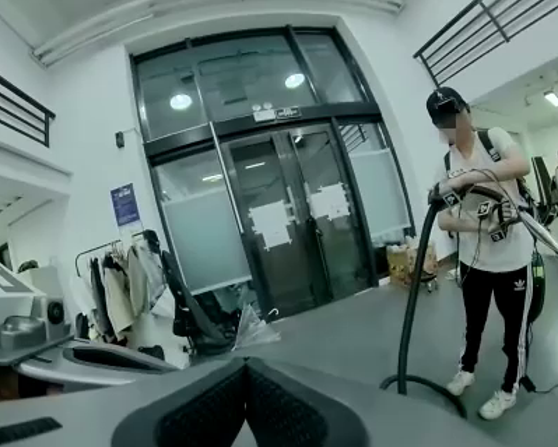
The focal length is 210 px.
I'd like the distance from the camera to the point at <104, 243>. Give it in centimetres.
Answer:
The point at <104, 243> sits about 192.2 cm away.
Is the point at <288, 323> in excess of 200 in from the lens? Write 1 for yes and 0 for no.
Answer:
0
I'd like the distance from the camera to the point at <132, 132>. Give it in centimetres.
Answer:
Approximately 215.1 cm.
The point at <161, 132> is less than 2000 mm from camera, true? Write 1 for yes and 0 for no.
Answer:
0
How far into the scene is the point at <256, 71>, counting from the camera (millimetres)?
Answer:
Roughly 2963 mm from the viewpoint.
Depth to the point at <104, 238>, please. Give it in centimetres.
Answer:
193.1 cm, roughly.
